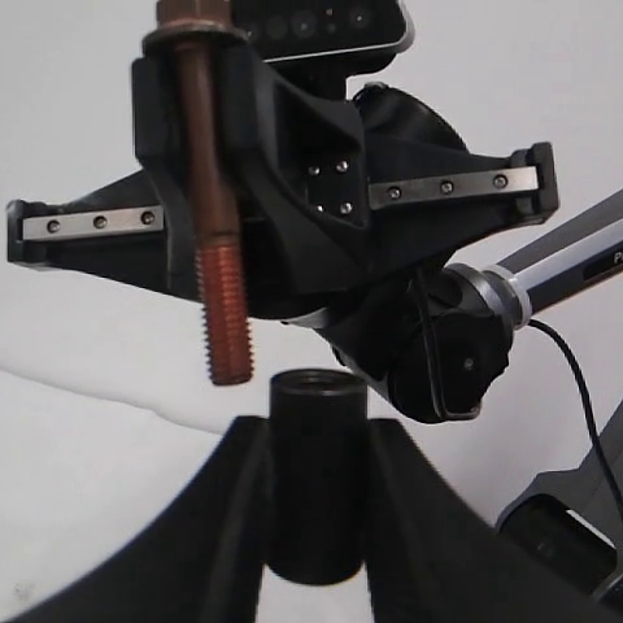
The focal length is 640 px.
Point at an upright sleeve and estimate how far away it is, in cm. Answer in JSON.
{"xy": [314, 499], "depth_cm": 10.4}
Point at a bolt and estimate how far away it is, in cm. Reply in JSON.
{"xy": [221, 299], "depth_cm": 12.2}
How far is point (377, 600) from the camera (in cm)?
10.0
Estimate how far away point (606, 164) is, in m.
0.589
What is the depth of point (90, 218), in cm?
19.6
